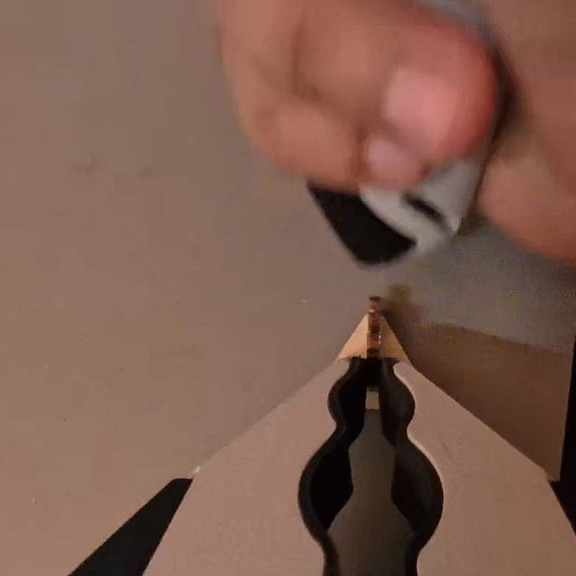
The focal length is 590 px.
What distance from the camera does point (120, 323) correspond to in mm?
167

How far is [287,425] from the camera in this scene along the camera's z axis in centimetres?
10.8

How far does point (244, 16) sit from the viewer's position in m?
0.09

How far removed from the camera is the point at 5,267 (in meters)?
0.18

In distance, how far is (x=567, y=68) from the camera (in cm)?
7.0

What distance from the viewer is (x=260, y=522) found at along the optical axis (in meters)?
0.08

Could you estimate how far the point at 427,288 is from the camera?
164 mm

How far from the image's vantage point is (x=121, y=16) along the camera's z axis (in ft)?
0.70
